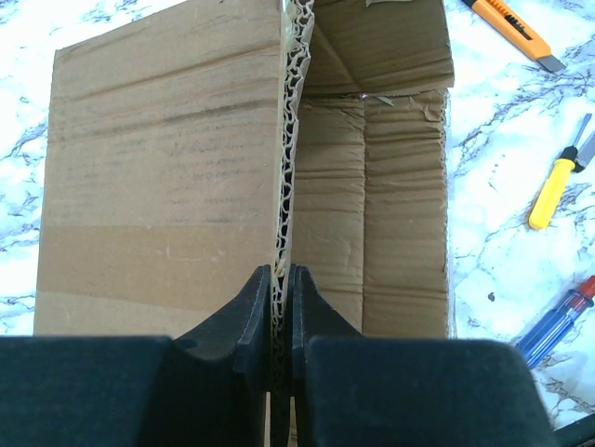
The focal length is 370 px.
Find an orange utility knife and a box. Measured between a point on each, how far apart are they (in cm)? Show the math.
Orange utility knife: at (511, 28), depth ≈ 41.9 cm
Box: at (192, 174), depth ≈ 19.7 cm
Offset in the image plane ≈ 36.6 cm
Depth offset = 41.9 - 19.7 = 22.2 cm
Total distance = √(offset in the image plane² + depth offset²) = √(36.6² + 22.2²) = 42.8 cm
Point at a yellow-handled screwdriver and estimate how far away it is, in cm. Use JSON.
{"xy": [573, 158], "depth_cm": 38.8}
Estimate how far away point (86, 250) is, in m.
0.234
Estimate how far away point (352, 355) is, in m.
0.033
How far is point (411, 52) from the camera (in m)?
0.228
